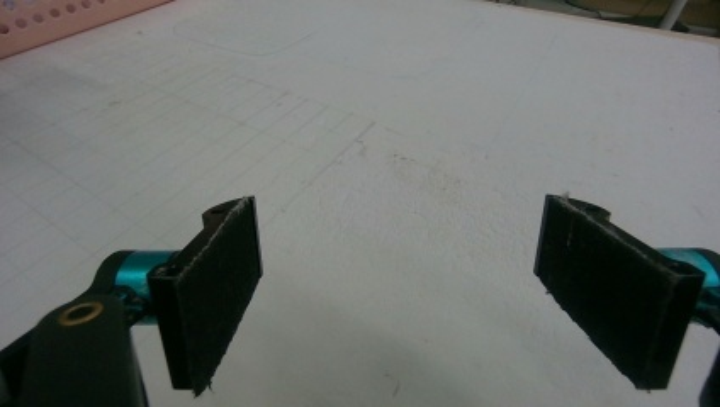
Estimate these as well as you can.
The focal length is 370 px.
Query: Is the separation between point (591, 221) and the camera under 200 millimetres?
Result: yep
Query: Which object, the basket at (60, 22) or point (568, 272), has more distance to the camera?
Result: the basket at (60, 22)
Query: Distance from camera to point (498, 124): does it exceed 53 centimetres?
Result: nope
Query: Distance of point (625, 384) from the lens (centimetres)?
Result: 13.2 centimetres
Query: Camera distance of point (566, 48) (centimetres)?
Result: 32.5 centimetres
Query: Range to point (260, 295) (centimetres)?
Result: 16.1 centimetres
